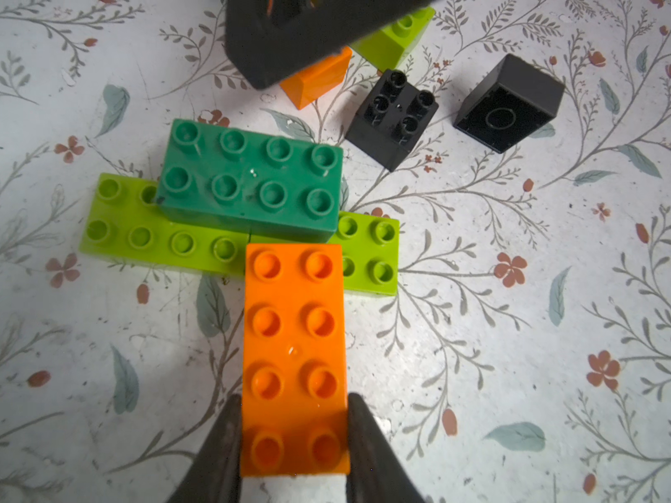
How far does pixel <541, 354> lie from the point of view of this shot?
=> Around 149 millimeters.
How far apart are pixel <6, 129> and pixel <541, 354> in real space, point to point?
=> 269 millimeters
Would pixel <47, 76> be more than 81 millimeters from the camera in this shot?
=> yes
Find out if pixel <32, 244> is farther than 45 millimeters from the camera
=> yes
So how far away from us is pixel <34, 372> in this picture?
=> 97 millimeters or so.
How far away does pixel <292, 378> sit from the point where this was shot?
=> Roughly 76 millimeters.
